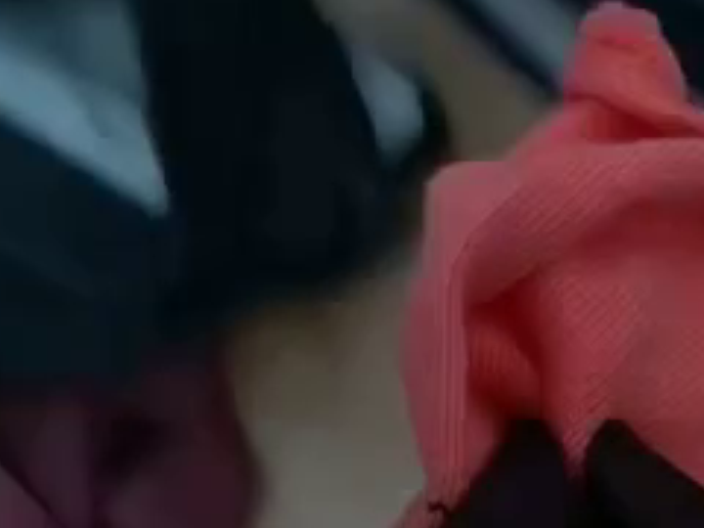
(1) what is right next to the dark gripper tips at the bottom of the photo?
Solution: a bunched-up coral-pink cloth is right at the gripper tips.
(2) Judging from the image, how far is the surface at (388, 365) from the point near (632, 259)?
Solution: 29.5 cm.
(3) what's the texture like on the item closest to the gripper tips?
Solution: it has fine ribbed lines running across it.
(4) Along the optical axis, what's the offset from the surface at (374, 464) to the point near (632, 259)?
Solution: -27.4 cm.
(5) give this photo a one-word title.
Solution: fabric
